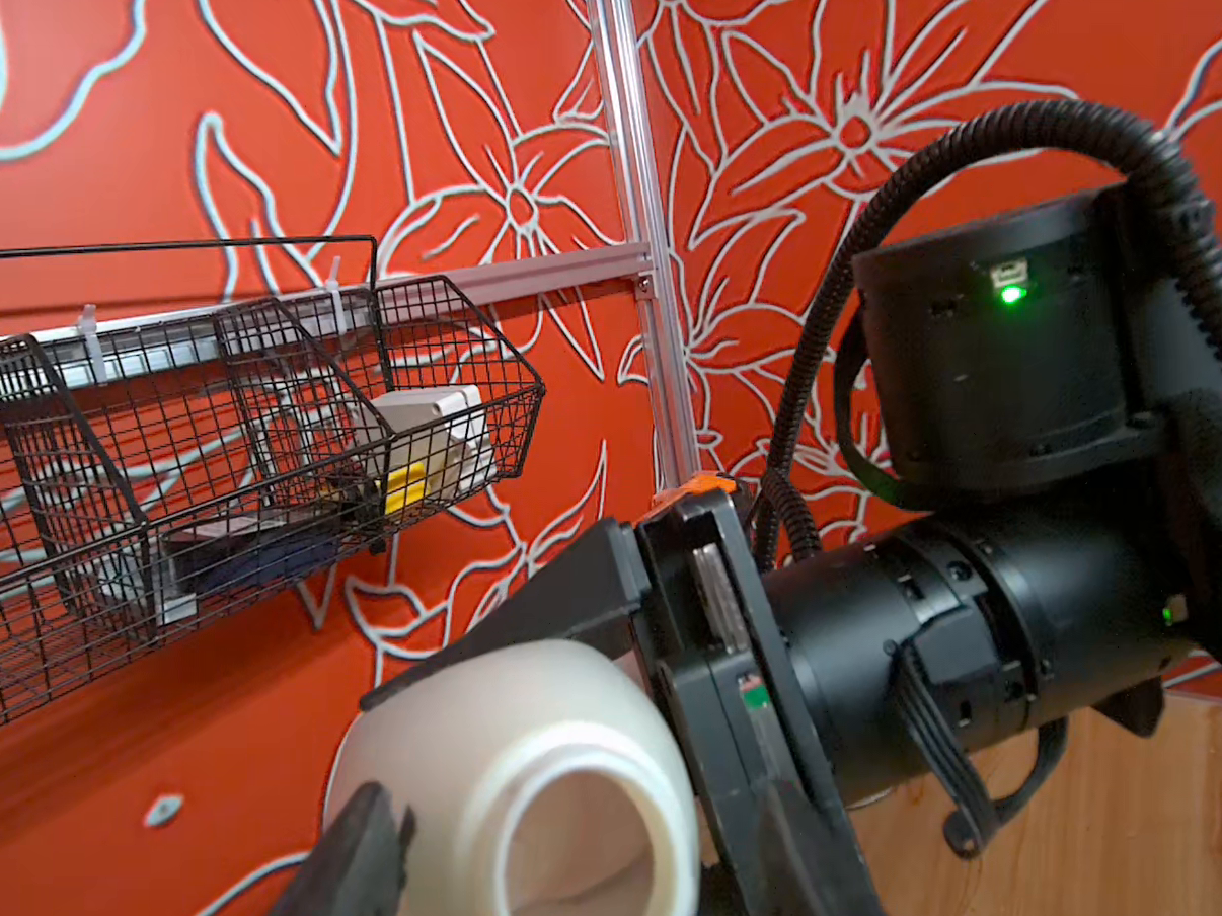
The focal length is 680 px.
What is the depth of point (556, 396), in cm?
69.0
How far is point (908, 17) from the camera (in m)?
0.582
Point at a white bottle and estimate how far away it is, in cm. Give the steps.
Location: (527, 754)
Edges: (406, 886), (692, 802)
Apparent size = √((692 - 406)² + (886 - 802)²) = 298 px
Physical size ≈ 3.8 cm
Depth = focal length · physical size / apparent size = 680 · 3.8 / 298 = 8.7 cm
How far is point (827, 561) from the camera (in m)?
0.175
